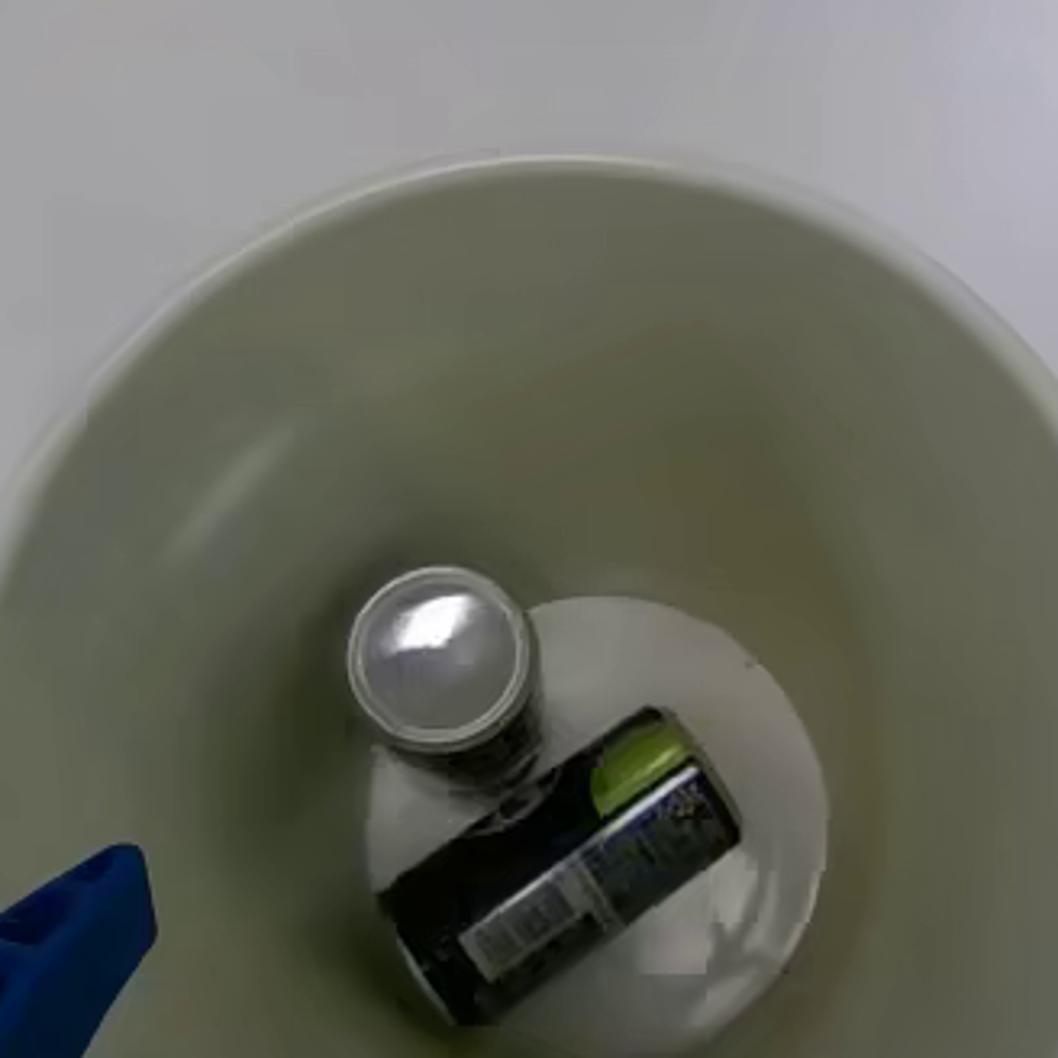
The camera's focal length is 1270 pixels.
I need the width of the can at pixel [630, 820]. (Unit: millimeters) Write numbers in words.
Forty-nine millimetres
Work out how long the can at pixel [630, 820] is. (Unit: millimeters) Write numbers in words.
One hundred four millimetres
